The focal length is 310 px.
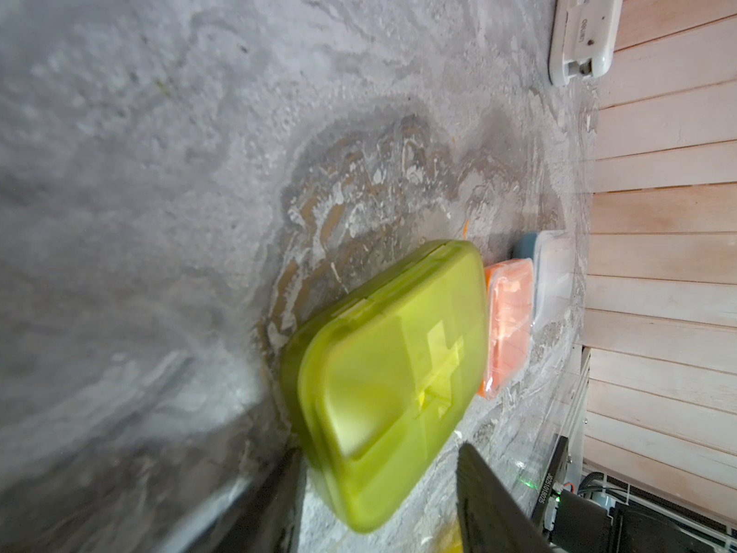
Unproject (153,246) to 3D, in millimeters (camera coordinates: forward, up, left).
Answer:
(66, 6, 44)

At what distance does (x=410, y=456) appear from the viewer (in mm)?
104

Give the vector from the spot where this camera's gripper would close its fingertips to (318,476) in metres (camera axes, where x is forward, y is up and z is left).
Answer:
(0.000, -0.005, 0.019)

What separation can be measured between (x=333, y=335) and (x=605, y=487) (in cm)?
84.1

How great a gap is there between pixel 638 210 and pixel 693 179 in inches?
2.77

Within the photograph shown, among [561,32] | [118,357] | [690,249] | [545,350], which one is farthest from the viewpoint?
[690,249]

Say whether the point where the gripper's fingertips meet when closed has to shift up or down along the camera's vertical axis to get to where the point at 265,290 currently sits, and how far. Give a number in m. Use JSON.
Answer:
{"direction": "up", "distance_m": 0.049}

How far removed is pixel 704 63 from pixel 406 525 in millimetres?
608

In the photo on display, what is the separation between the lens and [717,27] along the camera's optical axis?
1.225ft

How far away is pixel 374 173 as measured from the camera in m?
0.110

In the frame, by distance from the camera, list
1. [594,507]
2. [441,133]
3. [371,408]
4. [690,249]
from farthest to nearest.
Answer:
[690,249]
[594,507]
[441,133]
[371,408]

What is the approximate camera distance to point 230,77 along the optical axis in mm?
74

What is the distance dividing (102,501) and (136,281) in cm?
4.2

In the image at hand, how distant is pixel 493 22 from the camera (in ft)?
0.540

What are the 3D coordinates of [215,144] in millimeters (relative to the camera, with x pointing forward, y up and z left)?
(73, 28, 35)

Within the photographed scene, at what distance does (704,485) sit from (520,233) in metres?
0.727

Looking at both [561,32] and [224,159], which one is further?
[561,32]

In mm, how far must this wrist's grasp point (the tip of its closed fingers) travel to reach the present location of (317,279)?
55

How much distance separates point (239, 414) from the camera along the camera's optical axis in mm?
82

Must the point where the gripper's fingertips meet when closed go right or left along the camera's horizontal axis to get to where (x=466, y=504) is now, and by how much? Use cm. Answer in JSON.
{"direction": "right", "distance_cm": 2.3}

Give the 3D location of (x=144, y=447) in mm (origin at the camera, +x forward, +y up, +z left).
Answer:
(68, -34, 48)

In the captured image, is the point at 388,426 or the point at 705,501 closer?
the point at 388,426

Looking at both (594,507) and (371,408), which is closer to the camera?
(371,408)

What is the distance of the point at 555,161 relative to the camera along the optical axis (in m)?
0.277

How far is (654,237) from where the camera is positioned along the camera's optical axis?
1.560 feet

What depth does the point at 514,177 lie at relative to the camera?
0.208 m
